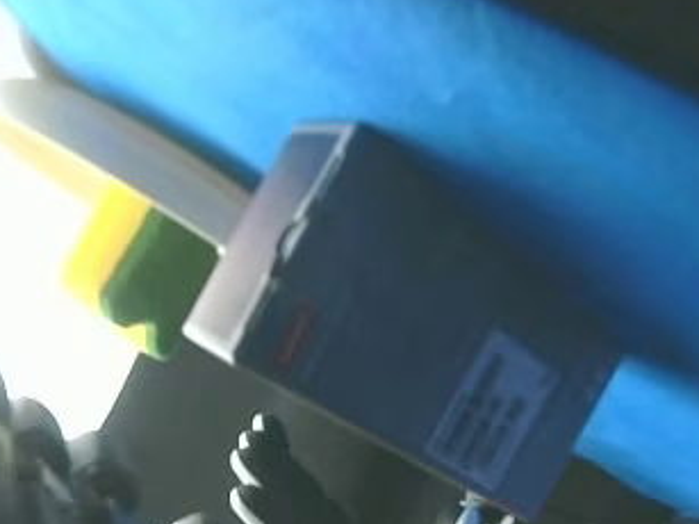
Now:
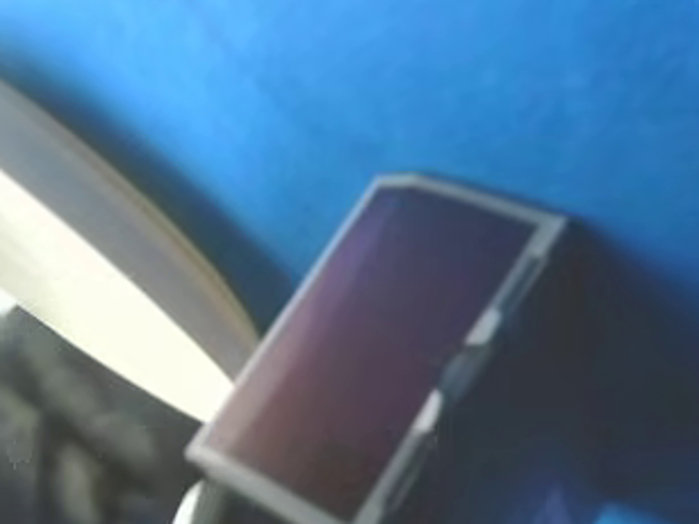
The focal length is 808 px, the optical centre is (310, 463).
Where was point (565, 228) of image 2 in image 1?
[347, 133]
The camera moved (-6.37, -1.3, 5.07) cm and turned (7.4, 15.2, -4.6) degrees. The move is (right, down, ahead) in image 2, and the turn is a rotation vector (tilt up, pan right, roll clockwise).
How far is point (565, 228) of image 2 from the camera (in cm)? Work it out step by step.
Match in image 1: (347, 133)
Lens distortion: too large to triangulate
Estimated depth ≈ 10.5 cm
